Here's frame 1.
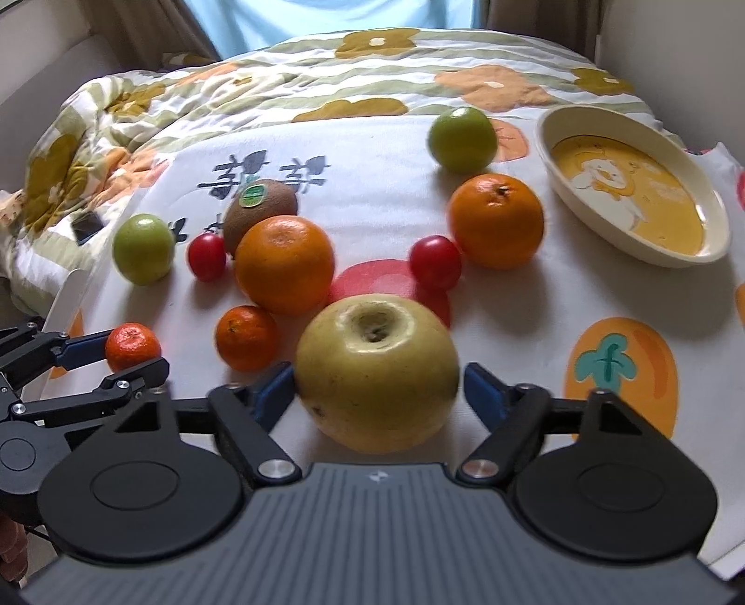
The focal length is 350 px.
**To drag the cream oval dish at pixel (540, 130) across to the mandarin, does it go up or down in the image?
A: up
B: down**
B

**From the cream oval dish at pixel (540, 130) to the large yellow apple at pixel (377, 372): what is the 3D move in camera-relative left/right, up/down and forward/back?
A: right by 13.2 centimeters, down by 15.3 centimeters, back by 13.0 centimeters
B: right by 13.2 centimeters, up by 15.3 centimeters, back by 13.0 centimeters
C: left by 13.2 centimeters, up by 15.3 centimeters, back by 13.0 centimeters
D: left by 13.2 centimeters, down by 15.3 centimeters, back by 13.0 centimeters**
D

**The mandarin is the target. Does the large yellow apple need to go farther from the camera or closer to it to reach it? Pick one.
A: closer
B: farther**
B

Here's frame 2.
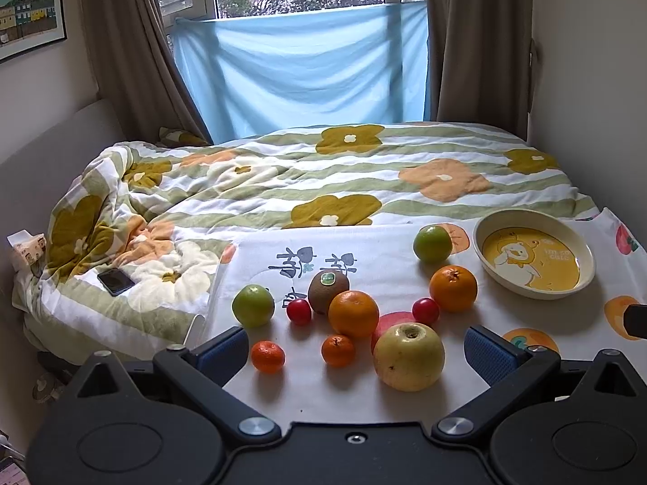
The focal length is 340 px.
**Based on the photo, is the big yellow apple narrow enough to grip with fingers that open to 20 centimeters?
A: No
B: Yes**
B

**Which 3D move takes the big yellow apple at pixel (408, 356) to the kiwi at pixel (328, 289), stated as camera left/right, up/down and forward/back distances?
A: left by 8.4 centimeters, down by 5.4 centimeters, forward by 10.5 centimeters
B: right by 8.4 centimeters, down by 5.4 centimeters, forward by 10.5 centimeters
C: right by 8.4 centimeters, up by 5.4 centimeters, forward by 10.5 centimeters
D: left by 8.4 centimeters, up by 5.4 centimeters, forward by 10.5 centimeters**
D

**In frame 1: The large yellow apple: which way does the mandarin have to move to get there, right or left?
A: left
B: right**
B

